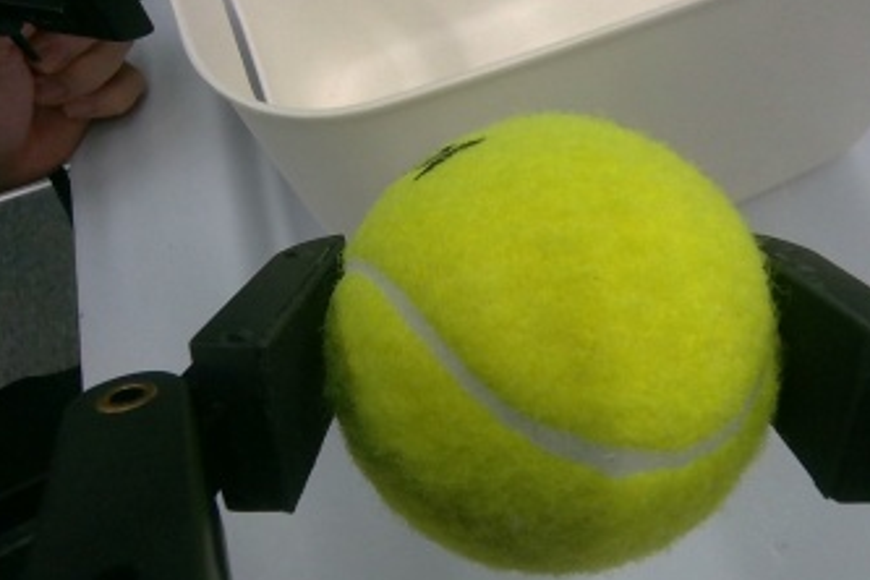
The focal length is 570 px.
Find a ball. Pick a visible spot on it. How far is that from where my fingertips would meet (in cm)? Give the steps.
Where the fingertips would meet: at (543, 317), depth ≈ 11.2 cm
Ball: at (549, 320), depth ≈ 6.6 cm
Forward = object depth − fingertip depth = 6.6 − 11.2 = -4.6 cm
Right of the fingertips ≈ -0.3 cm
Down from the fingertips ≈ -0.2 cm
Straight-line distance = √(forward² + right² + down²) = √((-4.6)² + (-0.3)² + (-0.2)²) = 4.6 cm
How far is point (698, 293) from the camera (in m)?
0.071
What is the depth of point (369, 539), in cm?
21.8
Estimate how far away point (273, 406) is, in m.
0.071
